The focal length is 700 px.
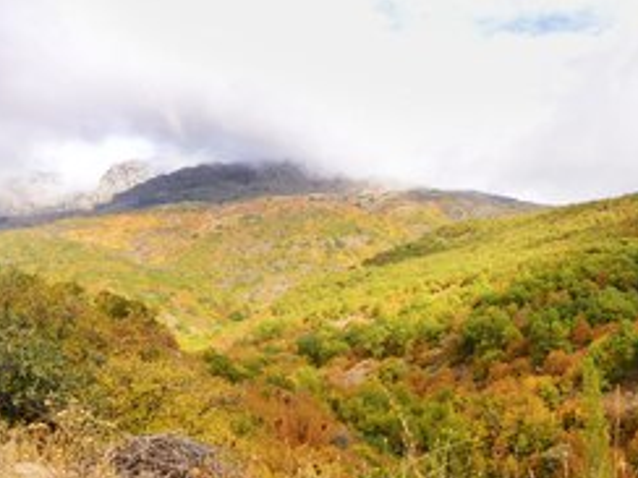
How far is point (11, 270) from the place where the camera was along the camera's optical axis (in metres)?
22.6

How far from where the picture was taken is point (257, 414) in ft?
42.1

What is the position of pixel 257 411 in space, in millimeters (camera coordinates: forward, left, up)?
(13103, 986, -3159)

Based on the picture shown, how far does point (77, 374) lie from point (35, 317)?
558cm

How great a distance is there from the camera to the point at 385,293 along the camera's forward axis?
1177 inches

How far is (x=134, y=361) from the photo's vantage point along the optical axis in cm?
1439

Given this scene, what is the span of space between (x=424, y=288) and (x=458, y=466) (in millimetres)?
18828

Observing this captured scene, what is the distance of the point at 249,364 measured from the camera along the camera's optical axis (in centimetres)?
2059

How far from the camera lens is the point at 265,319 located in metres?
31.7

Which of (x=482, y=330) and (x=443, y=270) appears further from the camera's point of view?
(x=443, y=270)

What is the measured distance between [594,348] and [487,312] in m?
4.92

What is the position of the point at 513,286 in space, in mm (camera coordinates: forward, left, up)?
(19969, -5775, -1384)

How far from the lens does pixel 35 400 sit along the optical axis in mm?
9793

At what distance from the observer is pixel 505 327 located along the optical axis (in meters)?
16.2

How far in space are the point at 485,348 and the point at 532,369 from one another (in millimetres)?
1923

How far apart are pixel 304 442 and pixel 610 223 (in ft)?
74.5

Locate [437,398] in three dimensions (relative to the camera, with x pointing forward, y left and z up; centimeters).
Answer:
(1428, -252, -334)

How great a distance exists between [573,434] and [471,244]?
33.5 metres

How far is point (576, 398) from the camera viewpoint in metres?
11.4
